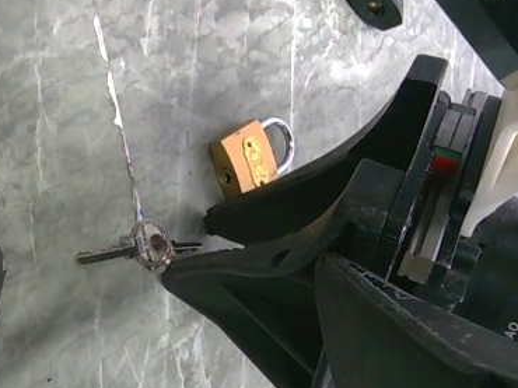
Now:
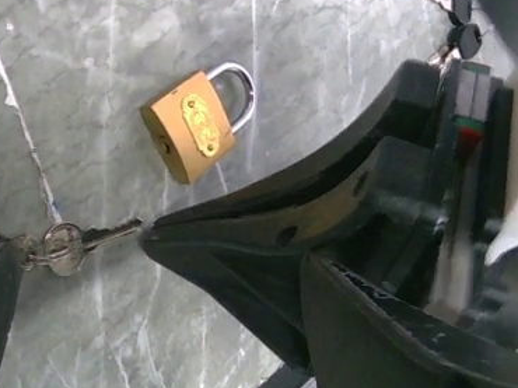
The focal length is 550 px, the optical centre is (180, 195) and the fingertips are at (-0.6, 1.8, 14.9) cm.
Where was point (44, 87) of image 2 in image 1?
[141, 115]
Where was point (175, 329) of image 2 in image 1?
[223, 342]
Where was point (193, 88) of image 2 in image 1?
[252, 132]
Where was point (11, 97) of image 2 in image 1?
[118, 119]
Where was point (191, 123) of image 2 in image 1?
[249, 160]
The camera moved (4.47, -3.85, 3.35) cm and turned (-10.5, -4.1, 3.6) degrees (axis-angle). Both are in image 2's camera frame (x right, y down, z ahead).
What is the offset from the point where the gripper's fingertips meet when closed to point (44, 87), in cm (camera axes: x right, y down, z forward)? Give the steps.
Same point in image 1: (141, 115)
Lens distortion: small
Corrected for the turn = (141, 115) rotated by (10.5, 4.1, -3.6) degrees = (171, 10)
Disparity in x = 171 − 44 = 127 px
Pixels from centre = 171 − 180 = -9 px
Depth = (focal length × move right − pixels from centre × move ahead) ÷ disparity = (550 × 4.47 − (-9) × 3.35) ÷ 127 = (2458.5 − (-30.15)) ÷ 127 = 2488.65 ÷ 127 = 19.6 cm
Right of the camera = (x − centre x) × depth ÷ focal length = (44 − 180) × 19.6 ÷ 550 = -4.8 cm
Down from the camera = (y − centre y) × depth ÷ focal length = (87 − 195) × 19.6 ÷ 550 = -3.8 cm
From the fingertips = (right, down, depth) − fingertips = (-4.8, -3.8, 19.6) − (-0.6, 1.8, 14.9) = (-4.2, -5.6, 4.7) cm
Between the fingers? no
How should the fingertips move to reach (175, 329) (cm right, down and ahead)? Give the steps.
Same point in image 1: (223, 342)
Lens distortion: small
Corrected for the turn = (223, 342) rotated by (10.5, 4.1, -3.6) degrees = (267, 235)
Disparity in y = 235 − 329 = -94 px
Pixels from centre = 235 − 195 = 40 px
Depth = (focal length × move down − pixels from centre × move ahead) ÷ disparity = (550 × (-3.85) − 40 × 3.35) ÷ (-94) = (-2117.5 − 134) ÷ (-94) = -2251.5 ÷ (-94) = 24.0 cm
Right of the camera = (x − centre x) × depth ÷ focal length = (175 − 180) × 24.0 ÷ 550 = -0.2 cm
Down from the camera = (y − centre y) × depth ÷ focal length = (329 − 195) × 24.0 ÷ 550 = 5.8 cm
From the fingertips = (right, down, depth) − fingertips = (-0.2, 5.8, 24.0) − (-0.6, 1.8, 14.9) = (0.4, 4.0, 9.1) cm
Between the fingers? no
